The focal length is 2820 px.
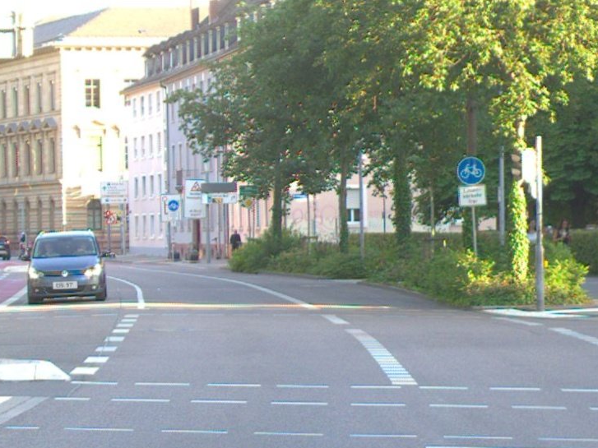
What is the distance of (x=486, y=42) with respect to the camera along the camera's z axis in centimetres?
5752

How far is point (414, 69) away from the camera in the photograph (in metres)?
58.4

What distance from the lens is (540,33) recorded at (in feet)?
179

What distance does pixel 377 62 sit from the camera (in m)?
66.5

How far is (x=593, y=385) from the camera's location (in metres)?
29.2

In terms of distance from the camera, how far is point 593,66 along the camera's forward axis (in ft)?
178

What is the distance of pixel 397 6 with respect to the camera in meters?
56.9

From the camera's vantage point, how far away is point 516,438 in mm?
21212

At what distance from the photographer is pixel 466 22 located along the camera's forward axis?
53893 millimetres
